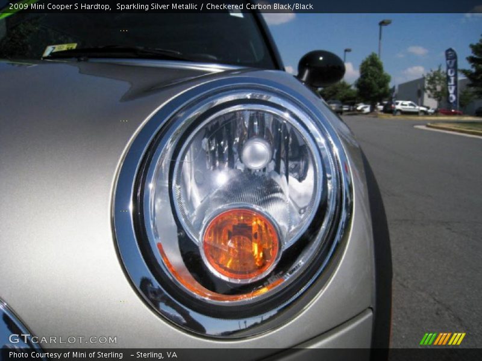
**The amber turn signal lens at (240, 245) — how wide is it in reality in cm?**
9.0

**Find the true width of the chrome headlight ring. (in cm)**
27.1

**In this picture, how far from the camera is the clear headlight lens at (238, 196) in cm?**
72.4

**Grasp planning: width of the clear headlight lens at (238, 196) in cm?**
22.9

